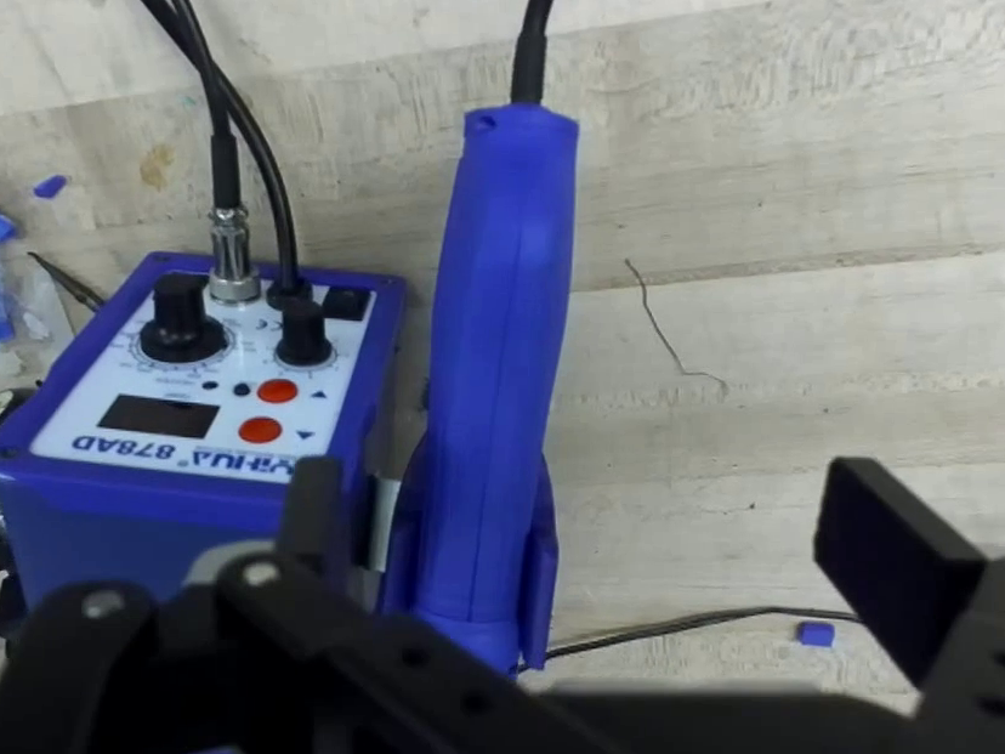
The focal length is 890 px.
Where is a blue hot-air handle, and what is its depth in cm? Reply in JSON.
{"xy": [505, 264], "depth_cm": 23.5}
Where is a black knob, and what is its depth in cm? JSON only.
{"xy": [182, 336], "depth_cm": 27.8}
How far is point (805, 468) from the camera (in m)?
0.364
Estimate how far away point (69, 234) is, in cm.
34.5
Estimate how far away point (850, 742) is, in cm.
8.9
